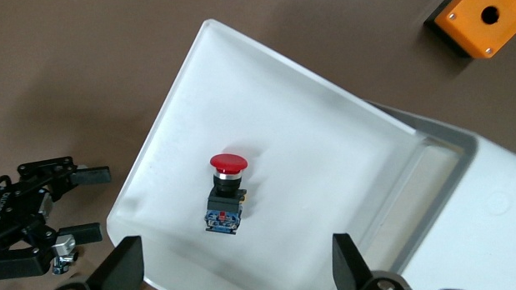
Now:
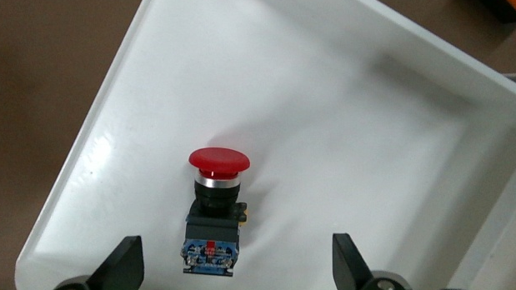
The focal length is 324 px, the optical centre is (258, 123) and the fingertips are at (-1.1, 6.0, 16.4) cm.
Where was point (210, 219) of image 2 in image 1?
[222, 198]
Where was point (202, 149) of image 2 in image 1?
[219, 155]
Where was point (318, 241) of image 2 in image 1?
[294, 216]
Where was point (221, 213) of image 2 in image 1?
[229, 195]
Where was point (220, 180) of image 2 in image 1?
[228, 175]
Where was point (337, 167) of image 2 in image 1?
[307, 168]
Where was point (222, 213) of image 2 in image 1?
[229, 195]
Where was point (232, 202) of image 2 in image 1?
[236, 188]
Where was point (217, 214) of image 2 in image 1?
[227, 195]
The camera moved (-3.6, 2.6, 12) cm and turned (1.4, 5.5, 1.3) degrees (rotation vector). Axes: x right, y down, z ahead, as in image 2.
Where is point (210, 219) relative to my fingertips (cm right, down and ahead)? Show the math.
In image 1: (222, 198)
Lens distortion: small
With the camera's turn undone = (222, 198) rotated by (-1.4, -5.5, -1.3) degrees = (192, 209)
Disparity in x = 192 - 210 = -18 px
Pixels from centre = 192 - 258 = -66 px
Depth = (focal length * move right - pixels from centre * move ahead) / disparity = (324 * (-3.6) - (-66) * 12) / (-18) = (-1166.4 - (-792)) / (-18) = -374.4 / (-18) = 20.8 cm
Right of the camera = (x - centre x) * depth / focal length = (210 - 258) * 20.8 / 324 = -3.1 cm
Down from the camera = (y - centre y) * depth / focal length = (219 - 123) * 20.8 / 324 = 6.2 cm
From the fingertips = (right, down, depth) - fingertips = (-3.1, 6.2, 20.8) - (-1.1, 6.0, 16.4) = (-2.0, 0.2, 4.4) cm
Would closing now pinch that exact spot? no
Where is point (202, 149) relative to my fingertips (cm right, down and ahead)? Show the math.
In image 1: (219, 155)
Lens distortion: small
With the camera's turn undone = (219, 155) rotated by (-1.4, -5.5, -1.3) degrees = (188, 165)
Disparity in y = 165 - 149 = 16 px
Pixels from centre = 165 - 123 = 42 px
Depth = (focal length * move down - pixels from centre * move ahead) / disparity = (324 * 2.6 - 42 * 12) / 16 = (842.4 - 504) / 16 = 338.4 / 16 = 21.1 cm
Right of the camera = (x - centre x) * depth / focal length = (202 - 258) * 21.1 / 324 = -3.6 cm
Down from the camera = (y - centre y) * depth / focal length = (149 - 123) * 21.1 / 324 = 1.7 cm
From the fingertips = (right, down, depth) - fingertips = (-3.6, 1.7, 21.1) - (-1.1, 6.0, 16.4) = (-2.5, -4.3, 4.7) cm
Would closing now pinch that exact spot? no
